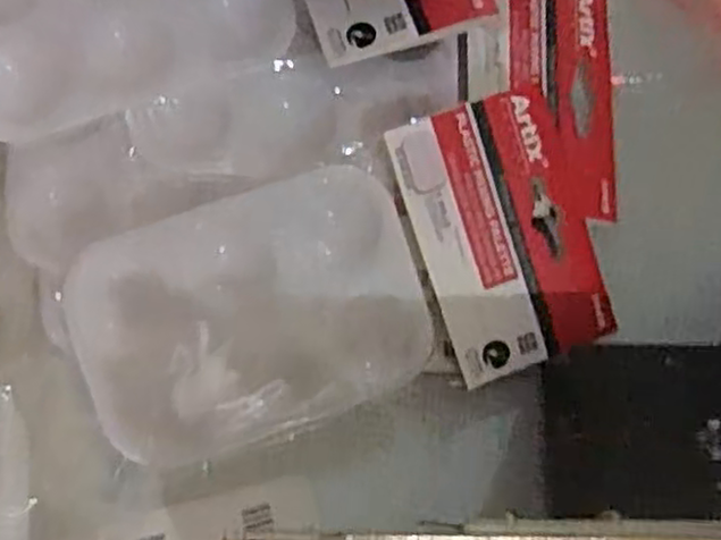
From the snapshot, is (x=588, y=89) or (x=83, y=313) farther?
(x=588, y=89)

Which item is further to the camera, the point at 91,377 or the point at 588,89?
the point at 588,89

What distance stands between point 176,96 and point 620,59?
190 millimetres

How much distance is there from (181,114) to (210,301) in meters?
0.068

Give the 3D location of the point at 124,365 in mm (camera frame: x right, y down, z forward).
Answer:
(-86, 35, 294)

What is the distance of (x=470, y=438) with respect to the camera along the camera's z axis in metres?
0.318

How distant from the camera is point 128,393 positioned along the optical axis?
29.5 cm

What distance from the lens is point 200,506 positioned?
0.978 feet

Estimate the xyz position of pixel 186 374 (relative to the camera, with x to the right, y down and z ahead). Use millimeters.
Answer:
(-64, 38, 298)

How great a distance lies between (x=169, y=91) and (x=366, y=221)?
84mm

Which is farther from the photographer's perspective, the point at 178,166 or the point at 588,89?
the point at 588,89

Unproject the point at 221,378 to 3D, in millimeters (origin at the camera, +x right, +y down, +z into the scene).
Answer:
(-51, 40, 299)

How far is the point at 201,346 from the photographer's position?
0.297 metres

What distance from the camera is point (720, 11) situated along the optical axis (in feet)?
1.201

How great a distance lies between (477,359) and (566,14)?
146 mm

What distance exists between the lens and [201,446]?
0.983 feet

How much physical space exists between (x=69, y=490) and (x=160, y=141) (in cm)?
13.1

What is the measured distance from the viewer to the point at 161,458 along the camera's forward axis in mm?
298

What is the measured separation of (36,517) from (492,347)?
0.176 metres

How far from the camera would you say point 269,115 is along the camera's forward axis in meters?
0.298

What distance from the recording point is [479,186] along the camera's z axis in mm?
305
